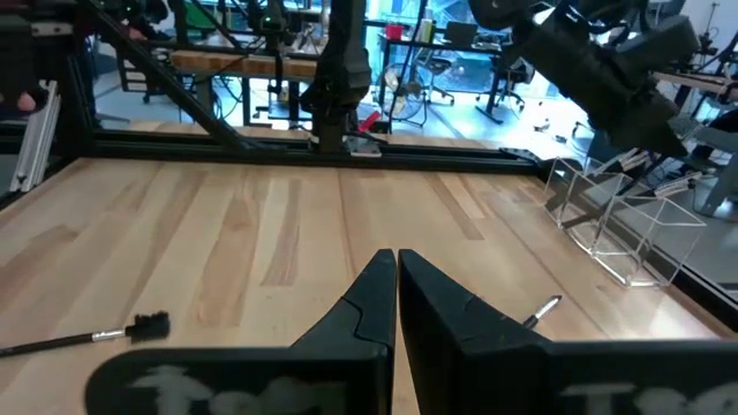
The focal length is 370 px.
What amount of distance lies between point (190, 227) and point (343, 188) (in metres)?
0.206

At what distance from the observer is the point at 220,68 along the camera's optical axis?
1.424 meters

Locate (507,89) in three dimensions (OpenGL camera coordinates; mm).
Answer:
(1697, 1382, -4502)

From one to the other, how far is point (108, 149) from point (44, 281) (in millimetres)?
284

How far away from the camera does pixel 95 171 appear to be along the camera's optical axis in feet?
1.645

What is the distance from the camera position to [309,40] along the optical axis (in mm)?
1809

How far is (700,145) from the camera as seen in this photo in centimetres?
272.5

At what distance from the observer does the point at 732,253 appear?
216.2cm

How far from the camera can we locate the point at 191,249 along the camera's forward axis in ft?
1.225

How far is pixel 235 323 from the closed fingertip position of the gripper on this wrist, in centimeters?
23.2

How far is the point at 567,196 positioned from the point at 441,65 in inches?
161.95

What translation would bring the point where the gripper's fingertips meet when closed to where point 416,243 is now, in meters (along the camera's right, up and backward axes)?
(0.046, -0.026, -0.316)

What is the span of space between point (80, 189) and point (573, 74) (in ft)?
1.892

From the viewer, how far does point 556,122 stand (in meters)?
4.030

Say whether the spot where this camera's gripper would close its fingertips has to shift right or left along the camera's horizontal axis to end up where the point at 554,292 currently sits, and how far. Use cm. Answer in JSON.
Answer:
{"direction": "right", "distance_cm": 17.6}

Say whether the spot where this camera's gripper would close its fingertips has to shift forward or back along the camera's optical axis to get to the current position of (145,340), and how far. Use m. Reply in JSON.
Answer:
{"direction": "forward", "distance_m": 0.164}

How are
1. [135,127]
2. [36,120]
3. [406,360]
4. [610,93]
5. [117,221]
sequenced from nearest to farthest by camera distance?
1. [406,360]
2. [610,93]
3. [117,221]
4. [36,120]
5. [135,127]

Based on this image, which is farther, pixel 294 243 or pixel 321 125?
pixel 321 125

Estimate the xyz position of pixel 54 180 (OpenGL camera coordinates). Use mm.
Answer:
(-393, 30, -468)

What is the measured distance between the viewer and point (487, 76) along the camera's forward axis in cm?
444.8

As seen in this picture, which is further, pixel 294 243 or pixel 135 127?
pixel 135 127

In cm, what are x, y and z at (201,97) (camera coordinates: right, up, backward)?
(-65.7, 42.4, -148.4)

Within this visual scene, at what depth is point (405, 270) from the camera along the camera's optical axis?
0.090m

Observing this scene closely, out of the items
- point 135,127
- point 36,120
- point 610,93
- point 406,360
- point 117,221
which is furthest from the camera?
point 135,127

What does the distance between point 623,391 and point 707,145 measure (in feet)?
11.597

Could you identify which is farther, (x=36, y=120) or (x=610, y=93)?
(x=36, y=120)

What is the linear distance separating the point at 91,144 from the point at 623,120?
668mm
